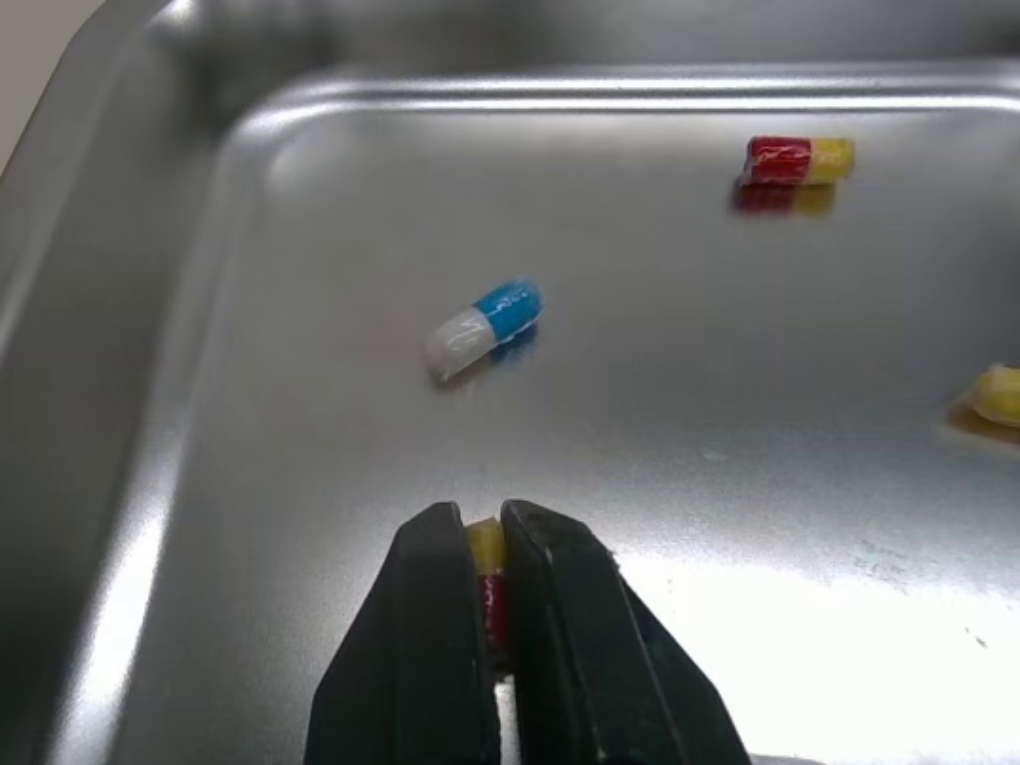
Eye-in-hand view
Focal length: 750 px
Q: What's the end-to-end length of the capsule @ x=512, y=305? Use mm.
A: That's around 21 mm.
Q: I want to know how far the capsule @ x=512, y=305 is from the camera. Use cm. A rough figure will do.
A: Its depth is about 12 cm.
